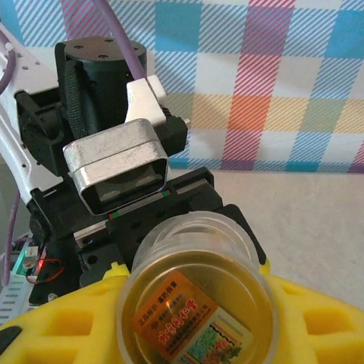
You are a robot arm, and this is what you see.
### How far into the scene is the surface at (253, 280), counting from the camera?
A. 1.2 centimeters
B. 2.2 centimeters
C. 7.2 centimeters
D. 4.0 centimeters
C

### How far into the scene is the bottle seen at (198, 303), counting from the camera?
A. 1.7 centimeters
B. 0.8 centimeters
C. 7.1 centimeters
D. 3.5 centimeters
C

### How far into the scene is the surface at (140, 309), counting from the camera?
A. 7.0 centimeters
B. 11.5 centimeters
A

### How far into the scene is the surface at (13, 235), counting from the camera?
A. 52.5 centimeters
B. 137.5 centimeters
C. 85.0 centimeters
A

